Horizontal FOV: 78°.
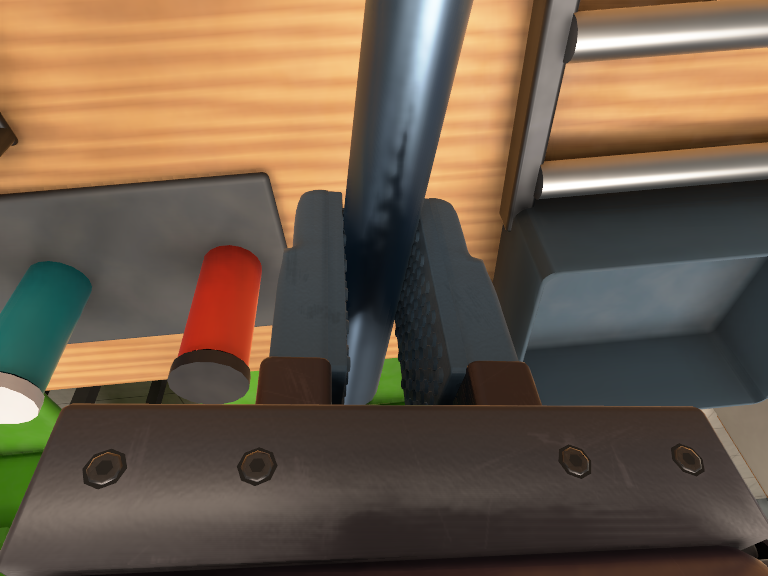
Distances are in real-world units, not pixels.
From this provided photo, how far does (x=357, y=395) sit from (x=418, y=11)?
11.3 cm

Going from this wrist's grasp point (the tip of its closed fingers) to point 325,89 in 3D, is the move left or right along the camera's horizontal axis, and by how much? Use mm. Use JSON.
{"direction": "left", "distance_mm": 28}

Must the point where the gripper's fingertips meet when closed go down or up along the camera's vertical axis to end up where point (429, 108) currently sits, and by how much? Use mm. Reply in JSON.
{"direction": "up", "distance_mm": 22}

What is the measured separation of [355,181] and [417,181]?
13mm

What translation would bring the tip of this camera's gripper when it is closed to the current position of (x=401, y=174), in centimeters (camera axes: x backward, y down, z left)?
(3.6, -1.2, -0.7)

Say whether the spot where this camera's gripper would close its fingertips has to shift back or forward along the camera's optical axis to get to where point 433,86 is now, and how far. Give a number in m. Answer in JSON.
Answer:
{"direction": "back", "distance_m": 0.048}

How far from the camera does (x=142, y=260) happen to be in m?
0.323

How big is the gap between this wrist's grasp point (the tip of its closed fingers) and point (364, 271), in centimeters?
1.8

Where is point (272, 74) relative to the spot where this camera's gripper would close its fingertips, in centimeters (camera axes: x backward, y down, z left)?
(-11.9, -10.1, 5.5)

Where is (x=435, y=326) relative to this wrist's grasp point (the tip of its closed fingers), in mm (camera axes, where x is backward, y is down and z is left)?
(36, 18, -14)

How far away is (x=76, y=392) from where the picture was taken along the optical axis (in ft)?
3.834

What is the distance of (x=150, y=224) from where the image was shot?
30.2cm

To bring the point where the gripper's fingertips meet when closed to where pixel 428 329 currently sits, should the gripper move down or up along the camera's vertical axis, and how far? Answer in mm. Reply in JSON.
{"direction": "down", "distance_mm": 19}

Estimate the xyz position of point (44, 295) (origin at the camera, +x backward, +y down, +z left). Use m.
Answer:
(-0.299, 0.005, 0.213)

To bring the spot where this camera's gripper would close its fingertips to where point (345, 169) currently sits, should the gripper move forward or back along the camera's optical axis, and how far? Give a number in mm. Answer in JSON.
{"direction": "forward", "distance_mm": 163}

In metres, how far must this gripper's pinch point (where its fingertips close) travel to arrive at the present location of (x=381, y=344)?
0.028

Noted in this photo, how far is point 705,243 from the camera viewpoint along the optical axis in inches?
10.63

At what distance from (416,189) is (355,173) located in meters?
0.013

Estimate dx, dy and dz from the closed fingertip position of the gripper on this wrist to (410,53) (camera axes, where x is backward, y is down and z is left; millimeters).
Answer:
(53, -28, -8)

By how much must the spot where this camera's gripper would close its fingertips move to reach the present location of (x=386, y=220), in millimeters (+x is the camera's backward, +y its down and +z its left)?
(28, -4, -4)
